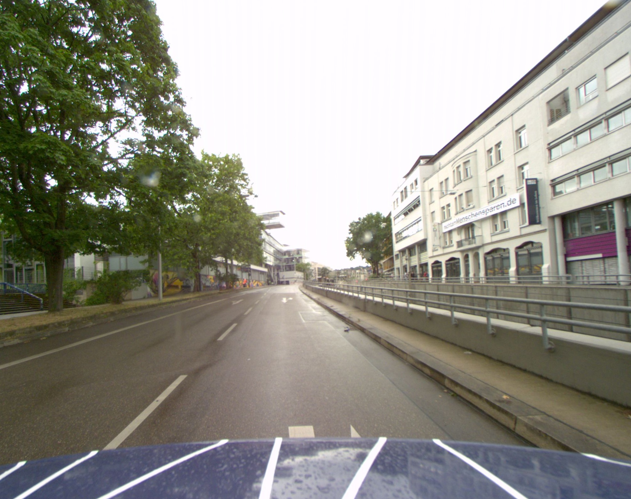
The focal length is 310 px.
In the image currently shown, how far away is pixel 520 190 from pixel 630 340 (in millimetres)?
23910

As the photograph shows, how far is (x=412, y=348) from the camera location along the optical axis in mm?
6548

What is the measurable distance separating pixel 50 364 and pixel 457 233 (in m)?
42.9

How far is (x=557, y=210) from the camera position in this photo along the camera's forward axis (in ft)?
91.6

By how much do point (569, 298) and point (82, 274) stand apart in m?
37.0

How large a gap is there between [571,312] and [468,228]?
93.3ft

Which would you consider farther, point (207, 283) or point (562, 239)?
point (207, 283)

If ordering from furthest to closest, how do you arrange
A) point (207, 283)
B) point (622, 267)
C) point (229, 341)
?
point (207, 283)
point (622, 267)
point (229, 341)

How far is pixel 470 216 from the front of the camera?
37.9 meters

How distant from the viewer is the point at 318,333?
926 cm

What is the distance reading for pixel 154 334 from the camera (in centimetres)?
959

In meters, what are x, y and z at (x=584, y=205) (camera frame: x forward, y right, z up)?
(25.76, 19.48, 2.99)

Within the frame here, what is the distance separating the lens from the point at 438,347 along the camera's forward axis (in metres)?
6.53

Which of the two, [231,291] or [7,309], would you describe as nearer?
[7,309]

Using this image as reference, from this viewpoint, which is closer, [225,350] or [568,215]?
[225,350]

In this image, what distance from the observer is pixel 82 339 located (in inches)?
344

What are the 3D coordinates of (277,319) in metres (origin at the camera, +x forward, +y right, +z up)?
(12.52, -1.66, -2.95)

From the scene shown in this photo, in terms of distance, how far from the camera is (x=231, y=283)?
4163 centimetres

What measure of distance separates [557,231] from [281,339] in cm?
2914

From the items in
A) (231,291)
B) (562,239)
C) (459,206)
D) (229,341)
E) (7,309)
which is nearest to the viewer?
(229,341)

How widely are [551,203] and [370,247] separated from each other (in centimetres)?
5332

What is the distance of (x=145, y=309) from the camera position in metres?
16.5

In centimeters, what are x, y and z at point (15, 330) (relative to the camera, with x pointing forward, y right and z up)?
(871, -984, -262)
